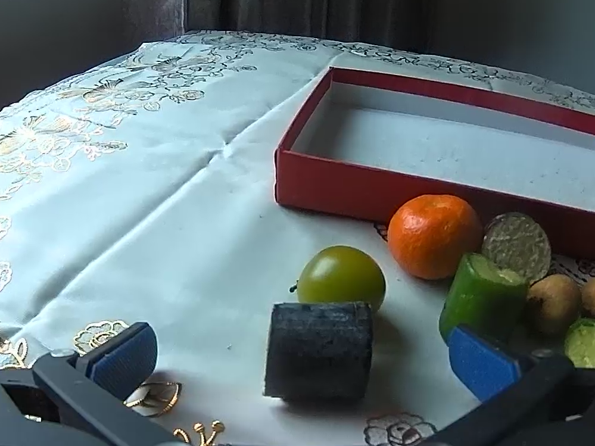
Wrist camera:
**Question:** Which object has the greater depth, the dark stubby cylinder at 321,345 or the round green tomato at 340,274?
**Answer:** round green tomato

